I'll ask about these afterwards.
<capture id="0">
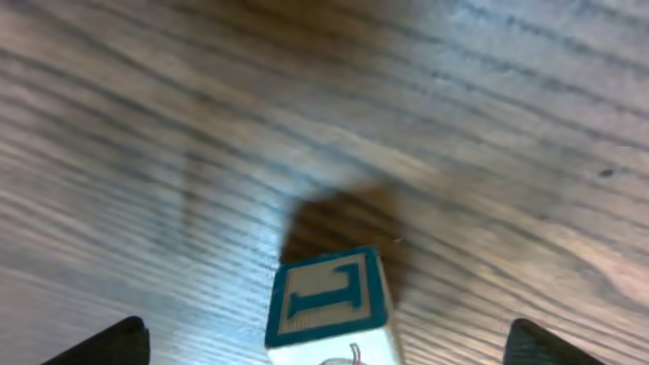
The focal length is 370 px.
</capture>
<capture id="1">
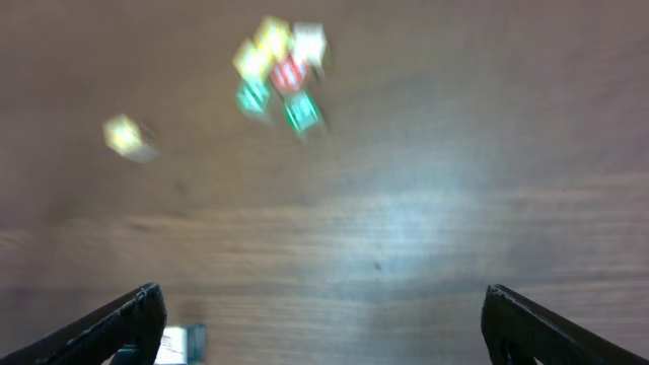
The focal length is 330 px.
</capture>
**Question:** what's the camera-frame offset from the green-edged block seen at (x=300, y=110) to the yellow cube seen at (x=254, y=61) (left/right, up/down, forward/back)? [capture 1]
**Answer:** 49mm left, 56mm up and 27mm forward.

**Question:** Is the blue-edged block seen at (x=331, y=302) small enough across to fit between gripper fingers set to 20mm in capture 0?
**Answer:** No.

